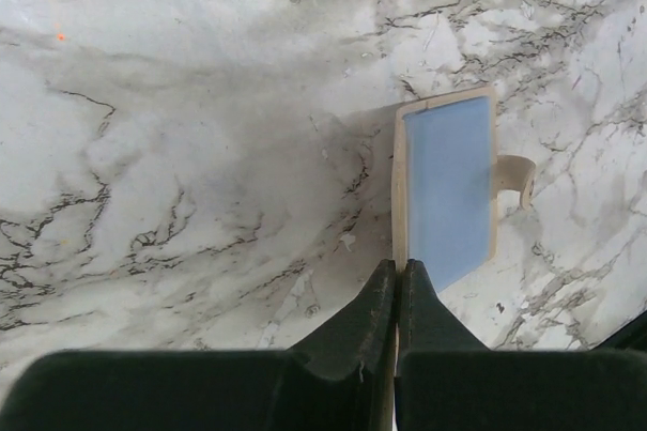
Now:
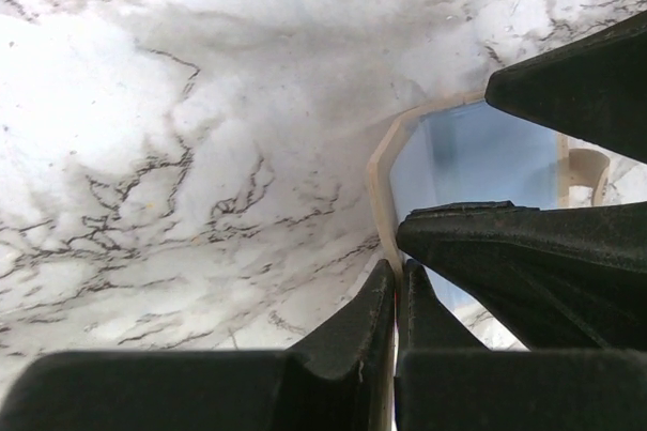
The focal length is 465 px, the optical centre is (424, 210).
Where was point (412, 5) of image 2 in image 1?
[327, 44]
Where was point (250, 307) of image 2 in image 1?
[174, 336]
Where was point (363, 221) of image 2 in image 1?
[286, 247]
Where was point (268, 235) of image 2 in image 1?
[191, 265]
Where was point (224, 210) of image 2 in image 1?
[144, 242]
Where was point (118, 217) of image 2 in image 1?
[30, 255]
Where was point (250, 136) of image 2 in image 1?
[169, 170]
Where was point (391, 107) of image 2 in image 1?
[311, 139]
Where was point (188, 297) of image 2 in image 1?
[108, 330]
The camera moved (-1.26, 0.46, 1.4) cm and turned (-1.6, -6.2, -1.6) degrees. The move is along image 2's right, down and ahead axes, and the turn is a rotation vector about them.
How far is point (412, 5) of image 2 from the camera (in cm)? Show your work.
Match in image 1: (327, 44)
Lens distortion: small
With the camera's turn undone = (327, 44) rotated by (1.6, 6.2, 1.6) degrees = (383, 30)
Shift in x = 383 - 412 = -29 px
Pixels from centre = 383 - 424 = -41 px
Depth = (focal length × move right - pixels from centre × move ahead) / shift = (465 × (-1.26) - (-41) × 1.4) / (-29) = (-585.9 - (-57.4)) / (-29) = -528.5 / (-29) = 18.2 cm
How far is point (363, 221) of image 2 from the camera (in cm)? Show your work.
Match in image 1: (286, 247)
Lens distortion: small
With the camera's turn undone = (286, 247) rotated by (1.6, 6.2, 1.6) degrees = (339, 230)
Shift in x = 339 - 363 = -24 px
Pixels from centre = 339 - 424 = -85 px
Depth = (focal length × move right - pixels from centre × move ahead) / shift = (465 × (-1.26) - (-85) × 1.4) / (-24) = (-585.9 - (-119)) / (-24) = -466.9 / (-24) = 19.5 cm
